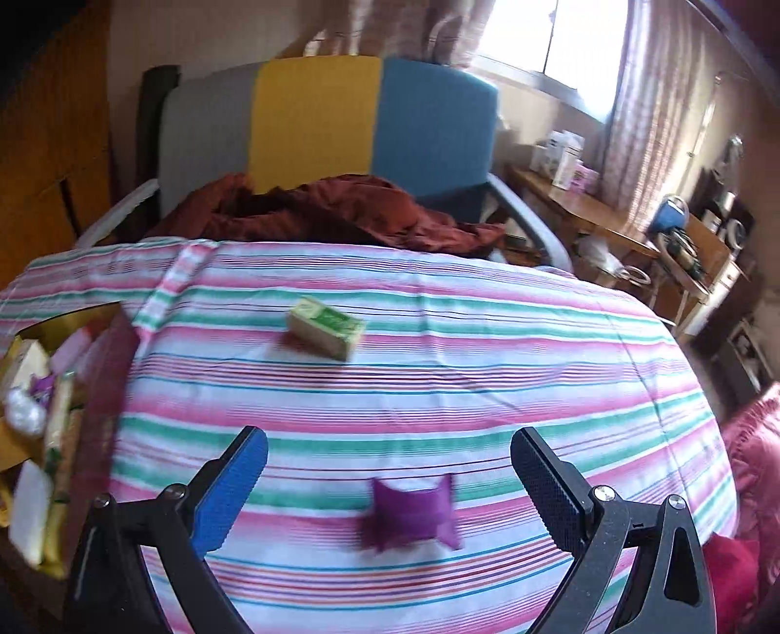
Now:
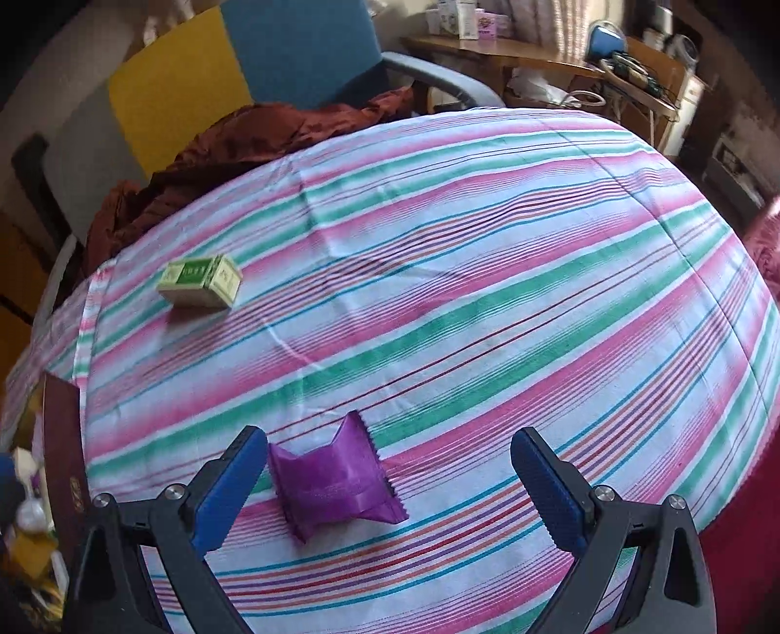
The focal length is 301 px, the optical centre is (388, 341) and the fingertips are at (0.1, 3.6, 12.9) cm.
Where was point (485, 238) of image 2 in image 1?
[539, 389]
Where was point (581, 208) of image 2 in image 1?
[603, 384]
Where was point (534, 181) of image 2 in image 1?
[579, 354]
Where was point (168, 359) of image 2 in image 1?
[272, 373]
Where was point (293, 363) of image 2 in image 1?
[396, 427]
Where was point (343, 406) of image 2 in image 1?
[427, 469]
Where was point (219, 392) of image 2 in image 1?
[325, 424]
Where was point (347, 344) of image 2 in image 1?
[437, 429]
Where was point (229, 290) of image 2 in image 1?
[352, 349]
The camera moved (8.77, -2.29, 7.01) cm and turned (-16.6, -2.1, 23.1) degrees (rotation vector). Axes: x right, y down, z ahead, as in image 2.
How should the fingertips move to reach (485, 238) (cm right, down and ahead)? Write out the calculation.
Match in image 1: (539, 389)
Lens distortion: too large to triangulate
Estimated depth ~ 20.4 cm
Right of the camera ~ 7.1 cm
Down from the camera ~ -7.6 cm
From the fingertips = (right, down, depth) - fingertips = (7.1, -7.6, 20.4) - (0.1, 3.6, 12.9) = (7.0, -11.2, 7.5) cm
Would closing now pinch that exact spot? no
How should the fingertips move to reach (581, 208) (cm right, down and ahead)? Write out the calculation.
Match in image 1: (603, 384)
Lens distortion: too large to triangulate
Estimated depth ~ 21.0 cm
Right of the camera ~ 17.4 cm
Down from the camera ~ -11.9 cm
From the fingertips = (right, down, depth) - fingertips = (17.4, -11.9, 21.0) - (0.1, 3.6, 12.9) = (17.3, -15.5, 8.1) cm
Would closing now pinch that exact spot? no
